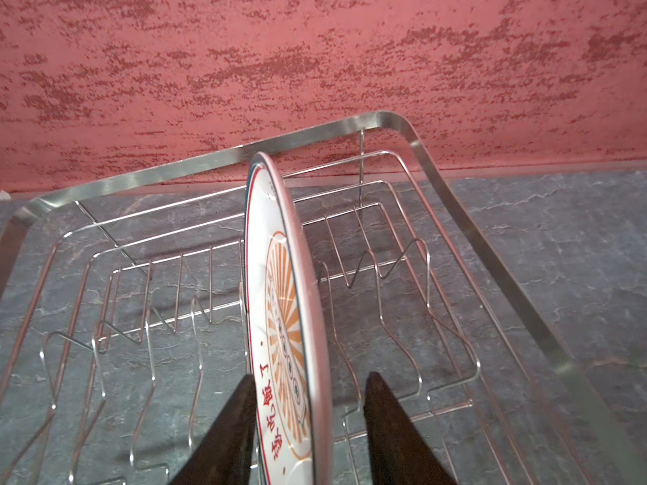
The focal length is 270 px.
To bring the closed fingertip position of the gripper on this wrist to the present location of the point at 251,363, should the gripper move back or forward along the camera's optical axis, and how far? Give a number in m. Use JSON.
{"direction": "forward", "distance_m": 0.100}

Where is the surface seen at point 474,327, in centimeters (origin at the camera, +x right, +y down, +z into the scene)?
(12.9, 6.8, 24.4)

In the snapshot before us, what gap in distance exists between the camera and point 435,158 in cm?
34.2

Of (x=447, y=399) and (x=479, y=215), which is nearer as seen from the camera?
(x=447, y=399)

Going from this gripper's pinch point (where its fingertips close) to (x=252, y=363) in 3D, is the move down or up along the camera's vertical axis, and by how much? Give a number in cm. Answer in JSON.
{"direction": "down", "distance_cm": 3.3}

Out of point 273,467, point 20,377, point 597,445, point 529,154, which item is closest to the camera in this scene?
point 273,467

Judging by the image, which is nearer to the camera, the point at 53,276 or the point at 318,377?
the point at 318,377

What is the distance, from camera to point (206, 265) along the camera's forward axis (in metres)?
0.29

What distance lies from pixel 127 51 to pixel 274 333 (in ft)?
0.87

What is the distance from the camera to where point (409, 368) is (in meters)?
0.23

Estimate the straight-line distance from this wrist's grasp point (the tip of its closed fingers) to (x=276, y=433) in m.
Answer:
0.07

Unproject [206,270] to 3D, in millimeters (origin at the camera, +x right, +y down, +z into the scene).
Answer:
(-126, 28, 283)

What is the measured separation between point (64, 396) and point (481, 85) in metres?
0.47

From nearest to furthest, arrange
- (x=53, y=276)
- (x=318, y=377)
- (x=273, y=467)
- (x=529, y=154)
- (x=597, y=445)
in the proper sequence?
1. (x=318, y=377)
2. (x=273, y=467)
3. (x=597, y=445)
4. (x=53, y=276)
5. (x=529, y=154)

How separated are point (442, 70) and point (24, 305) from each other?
48.1 cm

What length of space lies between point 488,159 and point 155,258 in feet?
1.35

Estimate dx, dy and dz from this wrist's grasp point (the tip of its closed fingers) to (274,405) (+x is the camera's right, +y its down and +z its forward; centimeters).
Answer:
(-2.0, 3.6, 5.6)

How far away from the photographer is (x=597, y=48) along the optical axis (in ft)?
0.80

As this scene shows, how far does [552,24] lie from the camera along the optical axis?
0.744 feet

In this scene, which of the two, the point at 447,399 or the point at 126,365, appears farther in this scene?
the point at 126,365

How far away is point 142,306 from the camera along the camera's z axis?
0.27 metres

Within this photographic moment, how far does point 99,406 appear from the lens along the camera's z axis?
0.730 ft

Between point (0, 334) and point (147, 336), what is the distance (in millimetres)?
164

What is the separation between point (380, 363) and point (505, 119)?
26.8 centimetres

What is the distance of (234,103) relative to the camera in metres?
0.28

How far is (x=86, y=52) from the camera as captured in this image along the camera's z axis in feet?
0.75

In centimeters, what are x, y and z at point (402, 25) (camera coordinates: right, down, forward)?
(6.4, -16.5, 22.1)
